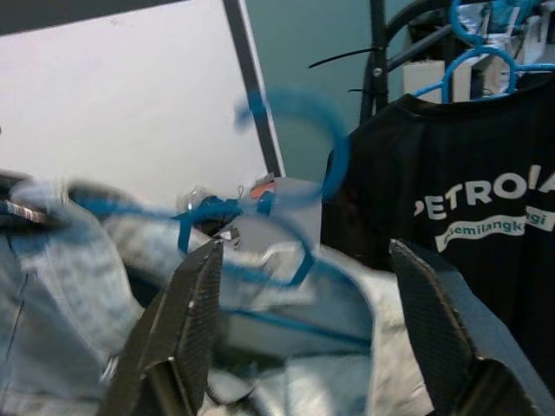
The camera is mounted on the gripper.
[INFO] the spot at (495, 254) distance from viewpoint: 44.5 cm
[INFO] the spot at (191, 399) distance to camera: 7.5 cm
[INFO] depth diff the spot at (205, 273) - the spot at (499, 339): 2.2 cm
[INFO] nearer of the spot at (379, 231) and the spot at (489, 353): the spot at (489, 353)
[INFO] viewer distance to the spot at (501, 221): 42.5 cm
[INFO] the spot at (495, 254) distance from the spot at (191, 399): 47.4 cm
